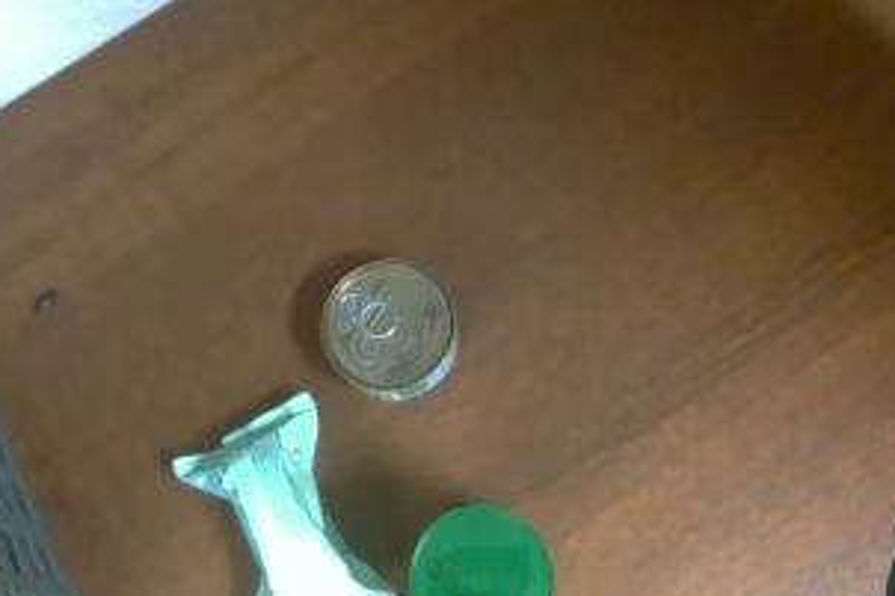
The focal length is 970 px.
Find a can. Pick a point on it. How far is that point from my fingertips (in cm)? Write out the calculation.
Where the fingertips would meet: at (404, 548), depth: about 9.5 cm
Can: at (392, 321), depth: about 53.9 cm
Forward = object depth - fingertip depth = 53.9 - 9.5 = 44.4 cm
Right of the fingertips: about -0.7 cm
Down from the fingertips: about 3.6 cm
Total distance = sqrt(forward^2 + right^2 + down^2) = sqrt(44.4^2 + (-0.7)^2 + 3.6^2) = 44.6 cm
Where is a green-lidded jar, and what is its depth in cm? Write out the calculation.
Position in the image: (484, 564)
Edge pixels: (410, 581), (552, 581)
Apparent size = 552 - 410 = 142 px
Actual size: about 6.4 cm
Depth = focal length * actual size / apparent size = 970 * 6.4 / 142 = 43.7 cm
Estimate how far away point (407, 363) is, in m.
0.53
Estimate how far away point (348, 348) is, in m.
0.54
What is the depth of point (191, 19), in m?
0.67
